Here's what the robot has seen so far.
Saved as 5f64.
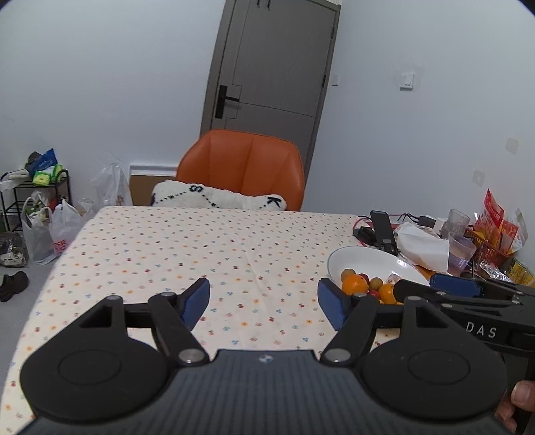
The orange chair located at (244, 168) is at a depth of 0.9 metres.
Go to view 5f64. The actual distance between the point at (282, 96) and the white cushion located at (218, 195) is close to 1.2 metres.
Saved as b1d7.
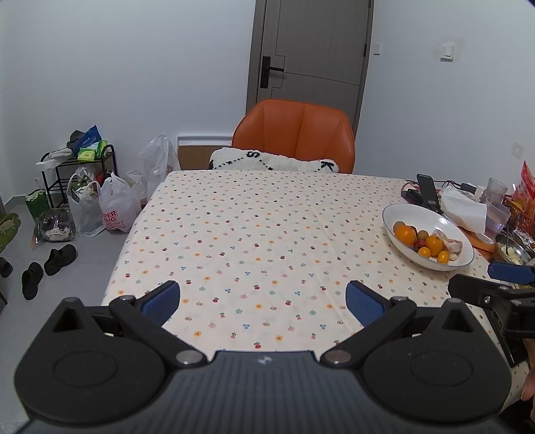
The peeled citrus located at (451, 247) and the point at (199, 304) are 0.4 metres apart.
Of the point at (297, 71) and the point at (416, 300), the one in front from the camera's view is the point at (416, 300).
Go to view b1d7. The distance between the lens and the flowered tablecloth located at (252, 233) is 0.4 metres.
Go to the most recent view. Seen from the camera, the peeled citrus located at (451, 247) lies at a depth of 0.4 metres.
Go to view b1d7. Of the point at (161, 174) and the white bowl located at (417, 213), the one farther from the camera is the point at (161, 174).
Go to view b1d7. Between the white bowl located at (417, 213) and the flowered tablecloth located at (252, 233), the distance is 0.4 metres.
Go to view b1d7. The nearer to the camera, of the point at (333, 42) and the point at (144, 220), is the point at (144, 220).
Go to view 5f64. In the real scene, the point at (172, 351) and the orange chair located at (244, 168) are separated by 0.9 metres, point to point.
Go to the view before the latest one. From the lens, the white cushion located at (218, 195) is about 0.8 metres away.
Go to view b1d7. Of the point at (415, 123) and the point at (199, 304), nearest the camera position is the point at (199, 304).
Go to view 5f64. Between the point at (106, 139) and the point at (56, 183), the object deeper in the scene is the point at (106, 139).
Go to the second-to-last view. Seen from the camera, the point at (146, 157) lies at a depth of 1.6 metres.
